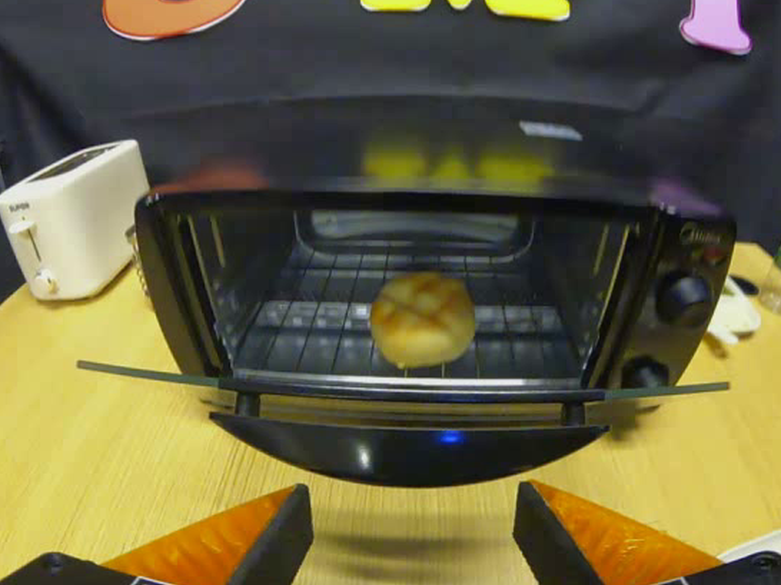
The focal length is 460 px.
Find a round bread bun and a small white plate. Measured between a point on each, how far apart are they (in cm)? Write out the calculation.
Round bread bun: at (425, 306), depth ≈ 25.1 cm
Small white plate: at (775, 542), depth ≈ 17.5 cm
Difference across the image ≈ 26.4 cm
Depth difference = 25.1 − 17.5 = 7.6 cm
Distance = √(difference across the image² + depth difference²) = √(26.4² + 7.6²) = 27.5 cm
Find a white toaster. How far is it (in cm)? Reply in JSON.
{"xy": [69, 206], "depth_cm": 36.0}
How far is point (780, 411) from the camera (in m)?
0.275
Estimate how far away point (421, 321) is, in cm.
25.1
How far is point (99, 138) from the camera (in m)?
0.556
